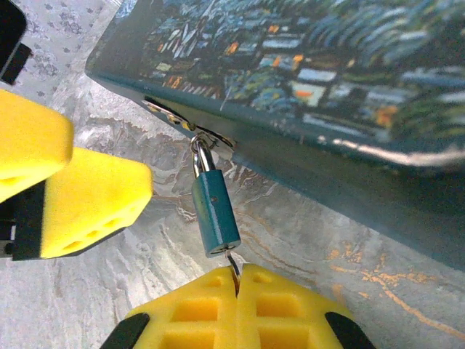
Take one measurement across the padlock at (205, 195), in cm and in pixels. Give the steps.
True size ≈ 1.1 cm
Endpoints: (193, 198), (226, 190)
Size in pixels = sqrt((226 - 193)^2 + (198 - 190)^2) = 34 px
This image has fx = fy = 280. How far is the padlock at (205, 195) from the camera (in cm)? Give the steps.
Depth = focal length * true size / size in pixels = 280 * 1.1 / 34 = 9.1 cm
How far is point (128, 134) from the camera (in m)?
0.259
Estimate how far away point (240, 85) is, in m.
0.063
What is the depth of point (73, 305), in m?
0.199
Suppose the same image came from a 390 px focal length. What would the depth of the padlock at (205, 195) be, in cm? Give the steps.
Depth = focal length * true size / size in pixels = 390 * 1.1 / 34 = 12.6 cm
